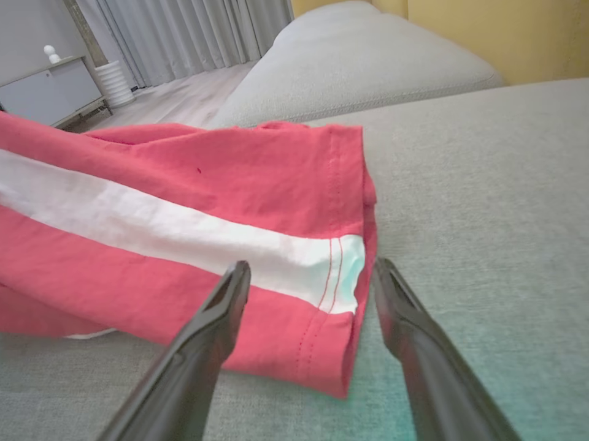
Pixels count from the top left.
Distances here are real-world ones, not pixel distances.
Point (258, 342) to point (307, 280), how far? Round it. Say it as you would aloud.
Four centimetres

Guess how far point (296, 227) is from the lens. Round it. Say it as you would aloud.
Sixteen centimetres

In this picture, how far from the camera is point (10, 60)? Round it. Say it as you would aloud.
Two hundred twenty-nine centimetres

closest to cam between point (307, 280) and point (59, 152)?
Point (307, 280)

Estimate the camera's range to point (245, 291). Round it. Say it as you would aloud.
Ten centimetres

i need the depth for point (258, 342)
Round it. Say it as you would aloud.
Thirteen centimetres

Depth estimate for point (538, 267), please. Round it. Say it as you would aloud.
Thirteen centimetres

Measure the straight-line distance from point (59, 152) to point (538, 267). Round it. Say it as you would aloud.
Twenty-six centimetres

